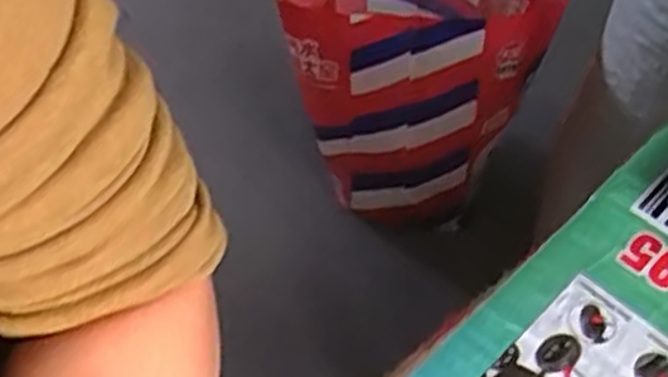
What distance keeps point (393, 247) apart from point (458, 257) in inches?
3.92

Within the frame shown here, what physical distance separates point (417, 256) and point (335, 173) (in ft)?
0.58

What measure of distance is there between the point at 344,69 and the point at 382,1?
0.553 feet

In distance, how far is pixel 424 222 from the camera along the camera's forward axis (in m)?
1.27

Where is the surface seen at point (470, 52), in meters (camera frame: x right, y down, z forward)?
(0.173, -0.172, 1.064)

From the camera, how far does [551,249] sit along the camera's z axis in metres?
0.38

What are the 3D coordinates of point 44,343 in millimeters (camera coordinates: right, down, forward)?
(-88, 47, 263)

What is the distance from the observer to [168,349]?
26.8cm

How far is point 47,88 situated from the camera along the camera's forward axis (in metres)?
0.23

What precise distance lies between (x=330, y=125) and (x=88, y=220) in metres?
0.95

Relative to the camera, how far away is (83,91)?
9.37 inches

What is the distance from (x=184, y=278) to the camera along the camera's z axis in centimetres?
27.8

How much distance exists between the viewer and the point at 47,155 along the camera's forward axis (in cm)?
23.4

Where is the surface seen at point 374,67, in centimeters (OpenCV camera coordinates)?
(5.5, -16.2, 113.3)

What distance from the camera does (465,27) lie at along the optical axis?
1.06m

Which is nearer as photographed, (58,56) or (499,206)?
(58,56)

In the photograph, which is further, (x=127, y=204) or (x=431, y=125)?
(x=431, y=125)

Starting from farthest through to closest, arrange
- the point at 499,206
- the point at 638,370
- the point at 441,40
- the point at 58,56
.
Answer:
the point at 499,206 → the point at 441,40 → the point at 638,370 → the point at 58,56

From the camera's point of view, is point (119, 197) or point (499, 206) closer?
point (119, 197)

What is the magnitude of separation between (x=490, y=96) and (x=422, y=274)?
305mm

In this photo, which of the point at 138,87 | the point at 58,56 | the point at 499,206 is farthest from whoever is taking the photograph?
the point at 499,206

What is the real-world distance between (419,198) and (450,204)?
4.8 centimetres

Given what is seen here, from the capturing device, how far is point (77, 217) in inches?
9.62
